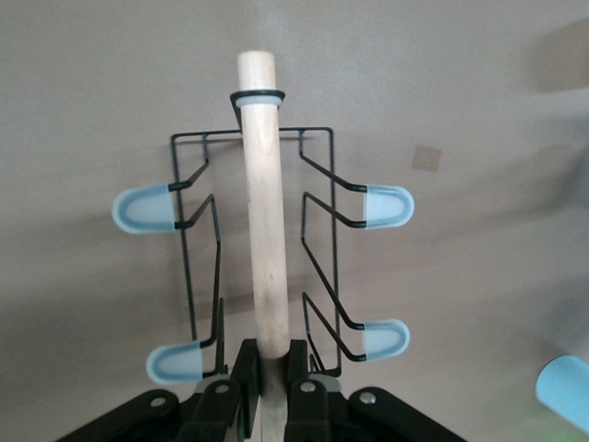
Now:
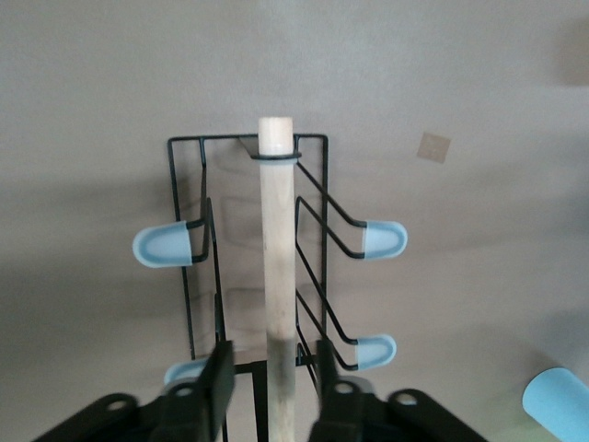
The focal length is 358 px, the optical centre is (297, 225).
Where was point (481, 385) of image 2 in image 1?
[495, 377]
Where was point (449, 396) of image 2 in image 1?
[465, 390]
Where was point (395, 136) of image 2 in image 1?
[390, 151]
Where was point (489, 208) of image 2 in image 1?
[483, 209]
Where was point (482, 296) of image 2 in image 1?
[486, 292]
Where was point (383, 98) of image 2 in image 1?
[377, 118]
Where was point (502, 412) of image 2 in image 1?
[518, 403]
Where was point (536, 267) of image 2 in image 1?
[534, 260]
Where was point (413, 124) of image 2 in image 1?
[406, 139]
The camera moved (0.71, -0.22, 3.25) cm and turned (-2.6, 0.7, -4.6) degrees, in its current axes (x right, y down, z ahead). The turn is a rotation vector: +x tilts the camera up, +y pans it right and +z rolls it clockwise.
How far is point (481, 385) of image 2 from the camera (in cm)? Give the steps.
Same point in image 1: (495, 377)
Lens distortion: small
With the camera's turn undone = (495, 377) rotated by (2.6, -0.7, 4.6) degrees = (474, 372)
Shift in y = 372 − 385 = -13 px
Pixels from centre = 372 − 225 = 147 px
Depth = (focal length × move down − pixels from centre × move ahead) ÷ shift = (358 × (-0.22) − 147 × 3.25) ÷ (-13) = (-78.76 − 477.75) ÷ (-13) = -556.51 ÷ (-13) = 42.8 cm
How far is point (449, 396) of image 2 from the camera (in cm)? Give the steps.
Same point in image 1: (465, 390)
Lens distortion: small
With the camera's turn undone = (465, 390) rotated by (2.6, -0.7, 4.6) degrees = (444, 382)
Shift in y = 382 − 396 = -14 px
Pixels from centre = 382 − 225 = 157 px
Depth = (focal length × move down − pixels from centre × move ahead) ÷ shift = (358 × (-0.22) − 157 × 3.25) ÷ (-14) = (-78.76 − 510.25) ÷ (-14) = -589.01 ÷ (-14) = 42.1 cm
